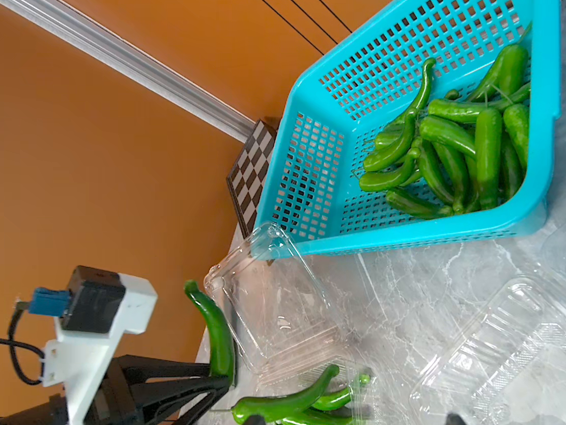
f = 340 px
closer: pixel x=183, y=161 or pixel x=387, y=353 = Pixel x=387, y=353.
the held pepper @ x=217, y=331 z-depth = 0.311 m.
pixel x=140, y=72 z distance from camera = 0.783 m.
